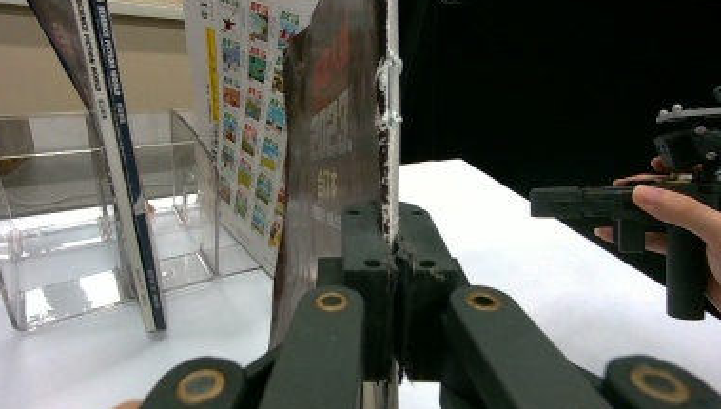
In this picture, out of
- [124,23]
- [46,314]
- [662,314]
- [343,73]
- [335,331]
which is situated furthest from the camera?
[124,23]

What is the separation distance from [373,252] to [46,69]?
1623 mm

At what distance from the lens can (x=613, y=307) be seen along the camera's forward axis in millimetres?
501

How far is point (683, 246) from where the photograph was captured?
323 mm

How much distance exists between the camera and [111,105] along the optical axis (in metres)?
0.228

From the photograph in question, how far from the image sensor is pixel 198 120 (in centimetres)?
44.3

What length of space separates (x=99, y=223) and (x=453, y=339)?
47.1 cm

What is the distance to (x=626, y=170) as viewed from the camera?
1.171 meters

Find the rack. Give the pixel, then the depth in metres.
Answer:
(50,234), 0.404 metres

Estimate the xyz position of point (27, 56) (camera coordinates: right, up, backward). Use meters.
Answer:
(-1.032, 0.460, -1.227)

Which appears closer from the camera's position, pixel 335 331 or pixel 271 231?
pixel 335 331

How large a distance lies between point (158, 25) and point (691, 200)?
61.77 inches

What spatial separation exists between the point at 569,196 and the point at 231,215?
0.337 meters

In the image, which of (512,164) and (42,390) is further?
(512,164)

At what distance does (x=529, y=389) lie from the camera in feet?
0.171

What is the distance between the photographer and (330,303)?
0.072 m

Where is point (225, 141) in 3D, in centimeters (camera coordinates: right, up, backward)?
(-14.2, 6.6, -42.8)

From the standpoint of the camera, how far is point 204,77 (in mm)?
404
